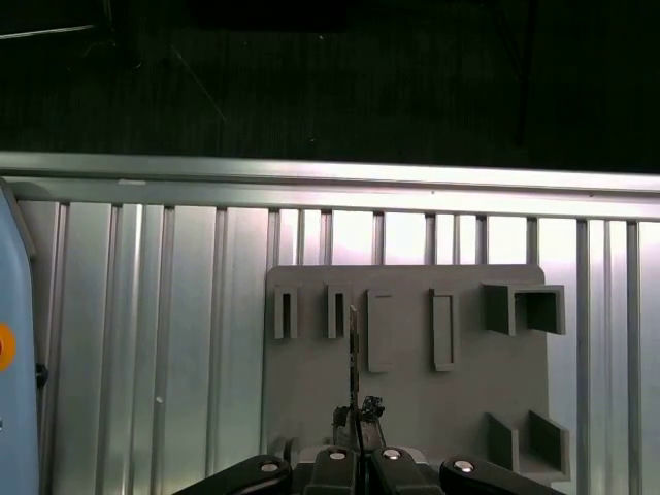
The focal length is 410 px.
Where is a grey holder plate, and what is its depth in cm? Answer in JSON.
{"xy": [455, 355], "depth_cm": 28.7}
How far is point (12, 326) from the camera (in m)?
0.266
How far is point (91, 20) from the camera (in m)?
1.096
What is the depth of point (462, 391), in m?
0.298
